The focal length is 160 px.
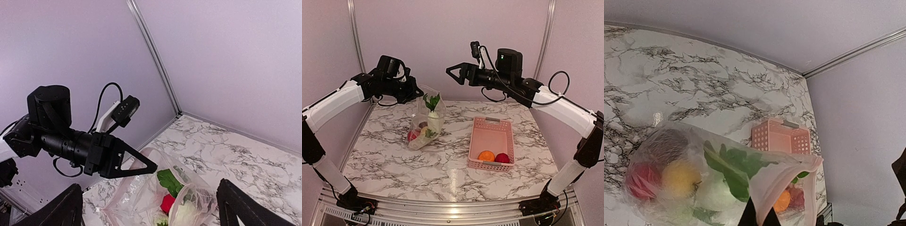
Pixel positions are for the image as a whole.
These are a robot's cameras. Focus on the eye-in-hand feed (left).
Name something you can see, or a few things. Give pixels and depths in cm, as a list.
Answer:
- bag (141,202): 52.0 cm

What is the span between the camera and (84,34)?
593 mm

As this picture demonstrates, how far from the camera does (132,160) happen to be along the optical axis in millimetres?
737

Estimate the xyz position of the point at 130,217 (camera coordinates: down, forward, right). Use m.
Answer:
(0.369, 0.485, -0.059)

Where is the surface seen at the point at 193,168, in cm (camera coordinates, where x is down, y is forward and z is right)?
(20.9, 55.9, 17.2)

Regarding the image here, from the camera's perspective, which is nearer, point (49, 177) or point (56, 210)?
point (56, 210)

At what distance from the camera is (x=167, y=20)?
588 mm

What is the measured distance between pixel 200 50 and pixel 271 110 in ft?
1.087

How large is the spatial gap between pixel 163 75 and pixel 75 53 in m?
0.448

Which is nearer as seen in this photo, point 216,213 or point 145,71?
point 216,213

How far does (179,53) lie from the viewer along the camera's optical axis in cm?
65.6

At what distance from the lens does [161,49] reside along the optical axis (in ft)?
2.410

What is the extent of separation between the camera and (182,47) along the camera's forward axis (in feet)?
2.043

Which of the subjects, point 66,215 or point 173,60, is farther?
point 173,60

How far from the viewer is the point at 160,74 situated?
0.837 metres

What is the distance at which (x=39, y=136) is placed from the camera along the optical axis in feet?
0.805

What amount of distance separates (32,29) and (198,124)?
0.838 meters

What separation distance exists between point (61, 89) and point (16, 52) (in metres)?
0.469
